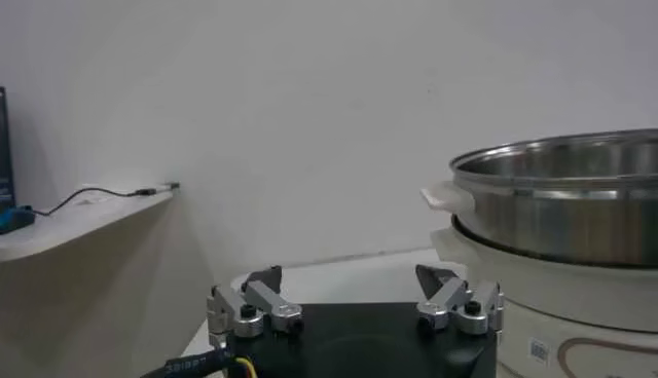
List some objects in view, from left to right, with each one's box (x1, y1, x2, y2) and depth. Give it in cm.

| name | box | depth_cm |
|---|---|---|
| black monitor | [0, 86, 15, 212] | 67.2 |
| blue black device | [0, 206, 35, 235] | 50.1 |
| stainless steel steamer pot | [422, 128, 658, 268] | 25.6 |
| white electric cooker | [432, 228, 658, 378] | 29.4 |

